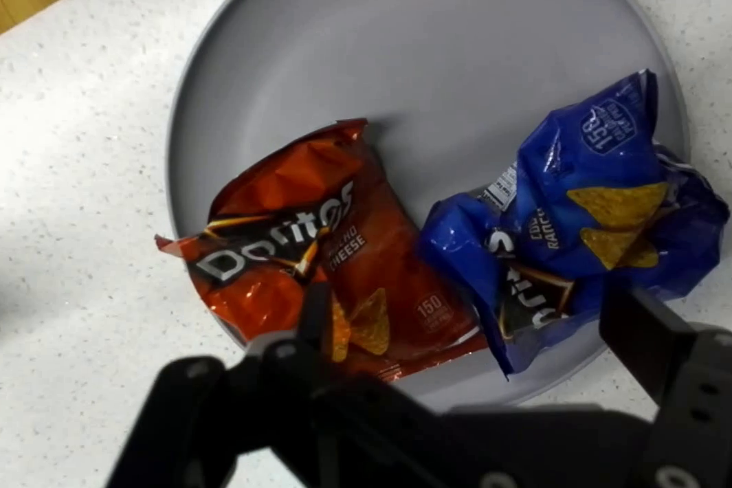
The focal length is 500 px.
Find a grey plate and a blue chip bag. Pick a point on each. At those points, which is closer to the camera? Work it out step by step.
Grey plate: pixel (455, 69), depth ≈ 25.2 cm
Blue chip bag: pixel (599, 212), depth ≈ 21.6 cm
Comparison: 21.6 < 25.2
Answer: blue chip bag
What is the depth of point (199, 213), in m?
0.27
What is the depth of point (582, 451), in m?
0.08
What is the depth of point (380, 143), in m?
0.26
